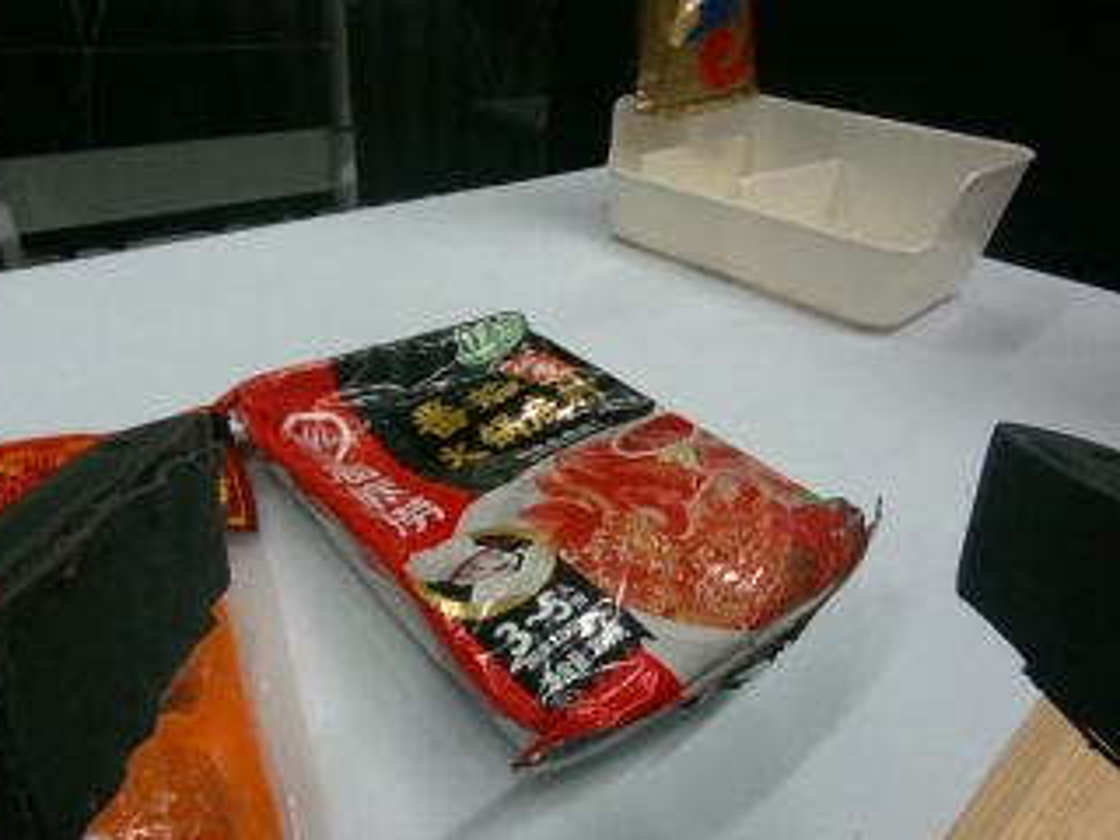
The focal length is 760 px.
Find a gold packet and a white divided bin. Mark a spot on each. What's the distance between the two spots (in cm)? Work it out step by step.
Gold packet: at (694, 78), depth ≈ 49.3 cm
White divided bin: at (838, 204), depth ≈ 53.5 cm
Difference across the image ≈ 13.1 cm
Depth difference = 53.5 - 49.3 = 4.2 cm
Total distance = √(difference across the image² + depth difference²) = √(13.1² + 4.2²) = 13.8 cm
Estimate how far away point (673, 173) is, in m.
0.518
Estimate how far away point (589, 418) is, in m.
0.294
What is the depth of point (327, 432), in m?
0.285
